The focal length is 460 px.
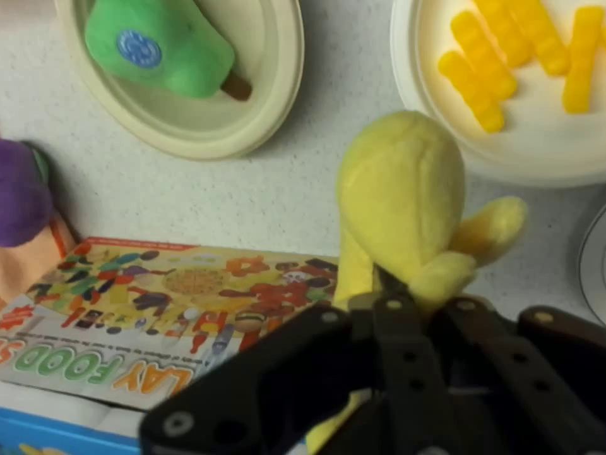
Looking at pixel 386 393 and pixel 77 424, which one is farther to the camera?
pixel 77 424

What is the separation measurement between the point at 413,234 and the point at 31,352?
0.940 ft

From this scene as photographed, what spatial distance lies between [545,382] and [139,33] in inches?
9.85

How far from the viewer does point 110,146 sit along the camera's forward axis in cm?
37.9

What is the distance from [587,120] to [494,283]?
131mm

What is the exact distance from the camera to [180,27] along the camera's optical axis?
0.259 metres

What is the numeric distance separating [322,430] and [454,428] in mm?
51

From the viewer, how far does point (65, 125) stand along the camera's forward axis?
381mm

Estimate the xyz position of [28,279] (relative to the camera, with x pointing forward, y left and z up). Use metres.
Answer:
(0.465, 0.271, -0.051)

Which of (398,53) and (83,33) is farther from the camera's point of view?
(83,33)

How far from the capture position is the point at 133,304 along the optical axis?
0.343 meters

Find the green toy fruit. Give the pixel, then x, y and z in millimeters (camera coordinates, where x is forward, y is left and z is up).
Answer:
[160,50], at (258, 79, 97)

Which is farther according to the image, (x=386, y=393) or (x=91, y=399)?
(x=91, y=399)

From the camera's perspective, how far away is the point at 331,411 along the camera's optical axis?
0.120m

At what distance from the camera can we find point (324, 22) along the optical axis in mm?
277

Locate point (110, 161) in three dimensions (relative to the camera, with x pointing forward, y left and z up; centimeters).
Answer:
(38.6, 15.8, 5.4)

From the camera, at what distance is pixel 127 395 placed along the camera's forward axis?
0.272 metres

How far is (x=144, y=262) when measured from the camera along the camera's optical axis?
38.9 centimetres
